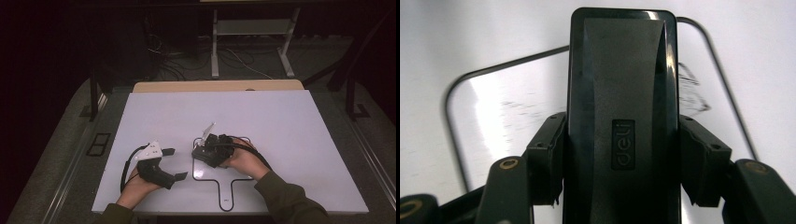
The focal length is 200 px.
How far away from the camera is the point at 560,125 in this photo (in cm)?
8.1

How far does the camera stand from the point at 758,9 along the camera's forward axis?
142 mm

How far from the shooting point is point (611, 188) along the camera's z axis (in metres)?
0.08

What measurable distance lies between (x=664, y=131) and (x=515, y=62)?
0.09 m

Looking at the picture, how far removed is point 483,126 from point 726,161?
0.366 feet

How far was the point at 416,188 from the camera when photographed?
104 millimetres

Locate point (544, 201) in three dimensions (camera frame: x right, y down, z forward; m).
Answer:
(-0.018, 0.030, 0.067)

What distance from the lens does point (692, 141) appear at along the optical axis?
0.234 feet

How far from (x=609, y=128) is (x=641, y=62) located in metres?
0.03

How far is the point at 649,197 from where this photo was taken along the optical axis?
2.98 inches

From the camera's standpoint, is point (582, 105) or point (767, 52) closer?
point (582, 105)

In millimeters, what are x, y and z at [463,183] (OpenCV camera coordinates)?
(-71, 38, 106)

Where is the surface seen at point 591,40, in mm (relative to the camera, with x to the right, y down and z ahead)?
(-2, -29, 82)

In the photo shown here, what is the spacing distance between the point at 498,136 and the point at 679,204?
0.09 metres

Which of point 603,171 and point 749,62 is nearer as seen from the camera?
point 603,171

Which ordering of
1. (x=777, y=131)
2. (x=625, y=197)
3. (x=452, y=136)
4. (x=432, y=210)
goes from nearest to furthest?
(x=432, y=210)
(x=625, y=197)
(x=452, y=136)
(x=777, y=131)

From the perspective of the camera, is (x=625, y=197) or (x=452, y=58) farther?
(x=452, y=58)

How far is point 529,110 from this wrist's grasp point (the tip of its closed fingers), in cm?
4.7

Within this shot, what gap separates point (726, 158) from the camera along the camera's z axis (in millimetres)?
61

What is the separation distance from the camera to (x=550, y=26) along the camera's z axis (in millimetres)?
123

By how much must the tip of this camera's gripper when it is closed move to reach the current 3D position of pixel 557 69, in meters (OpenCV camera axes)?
(-0.032, -0.031, 0.005)

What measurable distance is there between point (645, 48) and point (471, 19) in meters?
0.10

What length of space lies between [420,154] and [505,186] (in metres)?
0.09

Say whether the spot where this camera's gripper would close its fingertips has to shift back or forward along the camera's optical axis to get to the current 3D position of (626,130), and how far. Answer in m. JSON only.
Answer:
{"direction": "back", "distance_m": 0.034}

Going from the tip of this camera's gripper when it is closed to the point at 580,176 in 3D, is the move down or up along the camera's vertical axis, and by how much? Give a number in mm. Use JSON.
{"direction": "down", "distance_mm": 18}

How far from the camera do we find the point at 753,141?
129 millimetres

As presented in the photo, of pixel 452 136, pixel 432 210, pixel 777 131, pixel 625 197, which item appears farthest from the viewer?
pixel 777 131
